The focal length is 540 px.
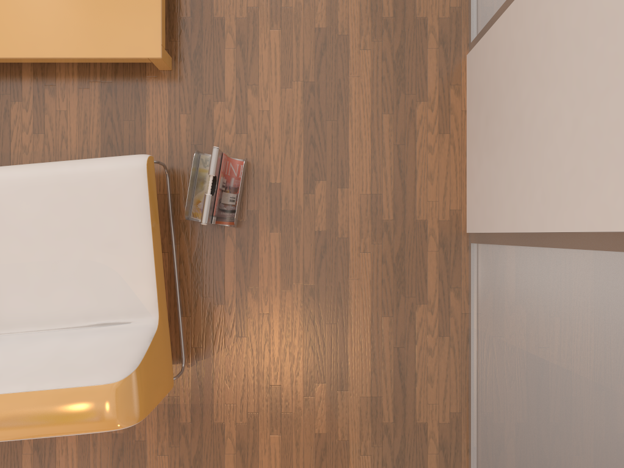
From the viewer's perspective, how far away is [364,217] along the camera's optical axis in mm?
2132

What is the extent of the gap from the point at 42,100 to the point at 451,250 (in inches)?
67.7

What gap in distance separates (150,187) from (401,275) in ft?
3.28

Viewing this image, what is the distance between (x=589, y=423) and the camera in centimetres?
123

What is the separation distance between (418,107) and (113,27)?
1190mm

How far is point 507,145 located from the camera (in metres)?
1.68

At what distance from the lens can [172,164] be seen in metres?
2.13

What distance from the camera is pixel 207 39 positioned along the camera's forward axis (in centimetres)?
213

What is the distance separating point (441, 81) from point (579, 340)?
1216mm

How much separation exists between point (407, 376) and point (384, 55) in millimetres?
1270

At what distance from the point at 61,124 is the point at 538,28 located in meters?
1.74

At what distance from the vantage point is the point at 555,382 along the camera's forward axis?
55.0 inches

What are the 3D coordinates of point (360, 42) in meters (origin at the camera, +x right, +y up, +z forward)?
(0.19, 0.76, 2.13)

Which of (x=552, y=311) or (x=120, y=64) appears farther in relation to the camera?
(x=120, y=64)

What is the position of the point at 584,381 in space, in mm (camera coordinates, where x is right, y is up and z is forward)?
(629, -341, 1247)

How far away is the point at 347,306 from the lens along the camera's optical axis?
7.00 ft

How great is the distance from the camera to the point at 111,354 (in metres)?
1.61

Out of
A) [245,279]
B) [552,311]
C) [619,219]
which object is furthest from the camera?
[245,279]

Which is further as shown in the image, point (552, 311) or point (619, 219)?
point (552, 311)

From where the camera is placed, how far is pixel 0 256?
177 centimetres

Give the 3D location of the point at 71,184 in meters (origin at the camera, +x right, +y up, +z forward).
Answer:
(-0.79, 0.16, 1.78)

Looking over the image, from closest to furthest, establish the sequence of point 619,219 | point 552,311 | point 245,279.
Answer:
point 619,219 → point 552,311 → point 245,279
